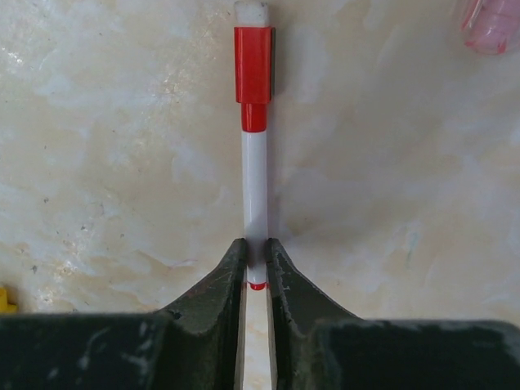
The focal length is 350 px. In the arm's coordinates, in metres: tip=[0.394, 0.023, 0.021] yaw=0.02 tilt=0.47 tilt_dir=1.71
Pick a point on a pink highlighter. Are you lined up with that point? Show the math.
Pink highlighter: at (499, 20)
Spot straight below the gripper: (258, 244)
Gap right in the image ≈ 0.074 m
Gap up in the image ≈ 0.085 m
Image right, in the arm's axes = (cos(yaw), sin(yaw)) = (cos(0.02), sin(0.02)) = (1.000, 0.020)
Image up, in the arm's axes = (-sin(yaw), cos(yaw)) = (-0.020, 1.000)
Move = gap right × image right + gap up × image up = 0.074 × (1.000, 0.020) + 0.085 × (-0.020, 1.000) = (0.072, 0.086) m
Target = tip + move = (0.394, 0.023) + (0.072, 0.086) = (0.466, 0.109) m
Length of the move = √(0.072² + 0.086²) = 0.112 m
Lined up (within 0.02 m)? 0.112 ≥ 0.02, so no
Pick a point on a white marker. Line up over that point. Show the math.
White marker: at (253, 32)
Spot straight below the gripper: (258, 244)
Gap right in the image ≈ 0.000 m
Gap up in the image ≈ 0.081 m
Image right, in the arm's axes = (cos(yaw), sin(yaw)) = (cos(0.02), sin(0.02)) = (1.000, 0.020)
Image up, in the arm's axes = (-sin(yaw), cos(yaw)) = (-0.020, 1.000)
Move = gap right × image right + gap up × image up = 0.000 × (1.000, 0.020) + 0.081 × (-0.020, 1.000) = (-0.002, 0.081) m
Target = tip + move = (0.394, 0.023) + (-0.002, 0.081) = (0.392, 0.104) m
Length of the move = √((-0.002)² + 0.081²) = 0.081 m
Lined up to begin with (within 0.02 m)? 0.081 ≥ 0.02, so no
